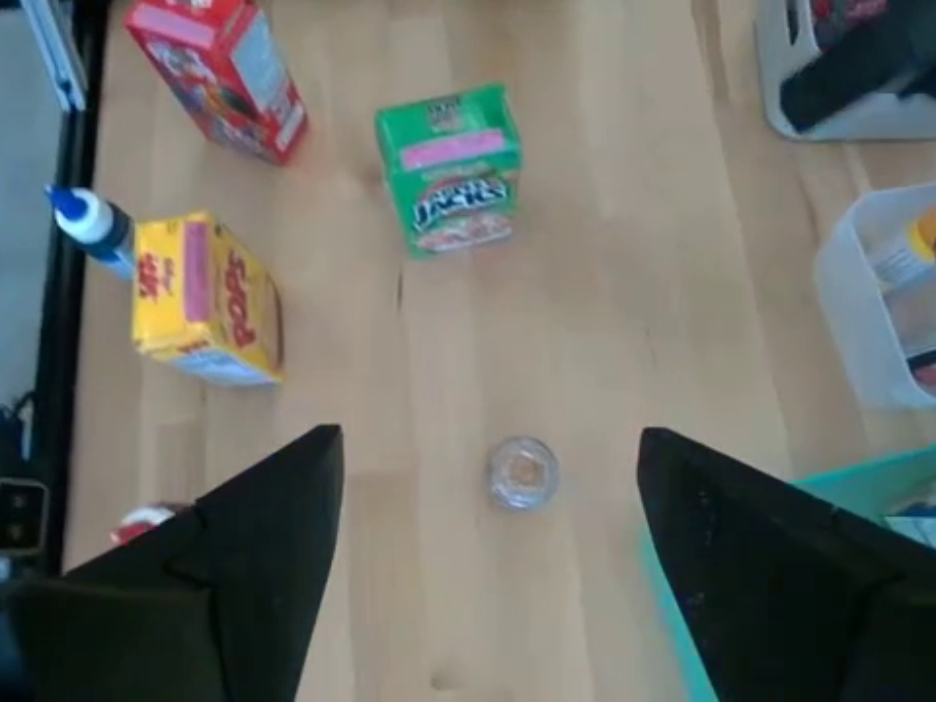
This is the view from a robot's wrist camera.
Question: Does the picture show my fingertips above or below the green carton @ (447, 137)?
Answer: below

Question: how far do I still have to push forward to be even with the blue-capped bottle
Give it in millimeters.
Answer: approx. 275 mm

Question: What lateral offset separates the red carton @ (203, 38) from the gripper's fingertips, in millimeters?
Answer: left 145 mm

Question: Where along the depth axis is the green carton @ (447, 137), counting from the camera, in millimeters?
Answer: approx. 329 mm

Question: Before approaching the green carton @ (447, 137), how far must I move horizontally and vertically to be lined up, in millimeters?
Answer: left 6 mm, up 42 mm

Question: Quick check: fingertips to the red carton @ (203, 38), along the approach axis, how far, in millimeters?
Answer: approx. 304 mm

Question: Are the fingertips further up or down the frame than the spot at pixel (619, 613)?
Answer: up

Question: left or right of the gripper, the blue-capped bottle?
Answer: left

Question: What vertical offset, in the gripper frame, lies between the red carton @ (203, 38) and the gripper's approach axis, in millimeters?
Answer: up 95 mm

